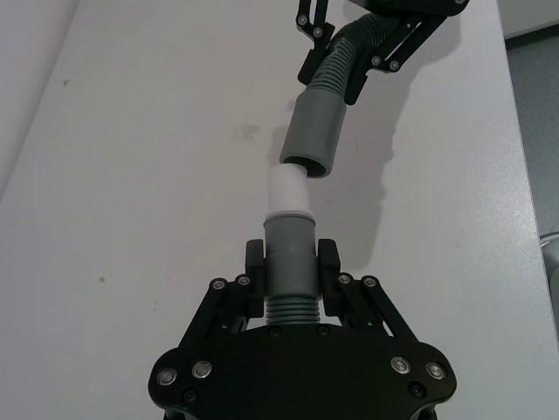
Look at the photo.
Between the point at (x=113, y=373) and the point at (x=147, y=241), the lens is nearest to the point at (x=113, y=373).
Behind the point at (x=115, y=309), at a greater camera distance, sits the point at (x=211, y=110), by 2.9 inches.
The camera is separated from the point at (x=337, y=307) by 5.9 inches.
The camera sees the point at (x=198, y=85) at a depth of 14.4 inches.
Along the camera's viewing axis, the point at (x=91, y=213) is 12.5 inches out.
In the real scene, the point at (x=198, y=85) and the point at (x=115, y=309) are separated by 9.3 inches, point to point.
